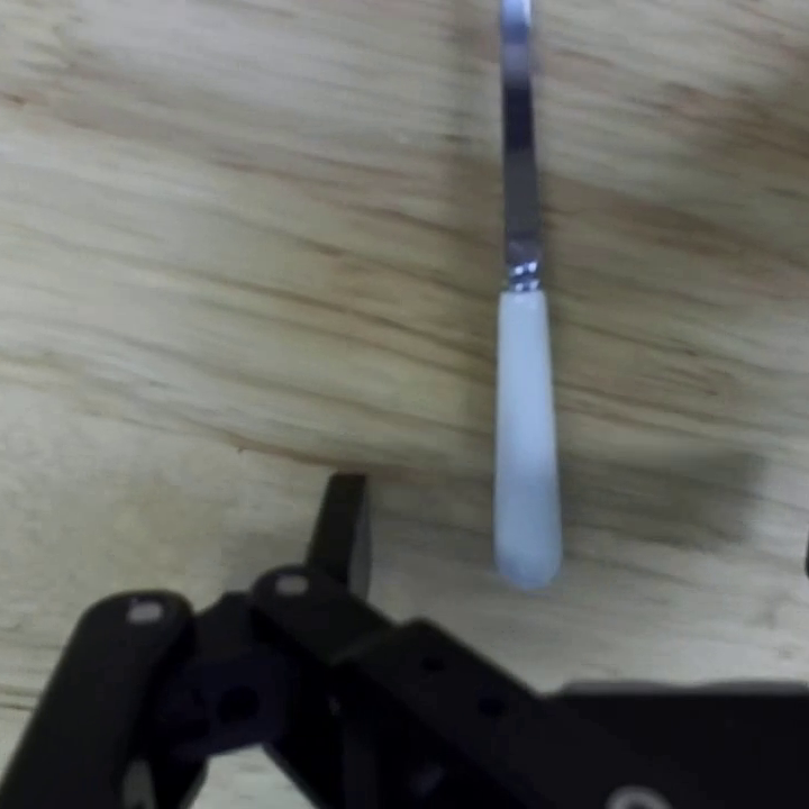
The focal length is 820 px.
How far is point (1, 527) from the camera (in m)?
0.16
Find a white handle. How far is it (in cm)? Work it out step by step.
Position in the image: (524, 498)
Endpoints: (496, 439), (555, 439)
Size in the image = 555 - 496 = 59 px
Physical size ~ 1.1 cm
Distance = focal length * physical size / size in the image = 820 * 1.1 / 59 = 15.3 cm
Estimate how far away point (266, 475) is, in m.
0.16
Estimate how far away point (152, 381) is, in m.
0.15
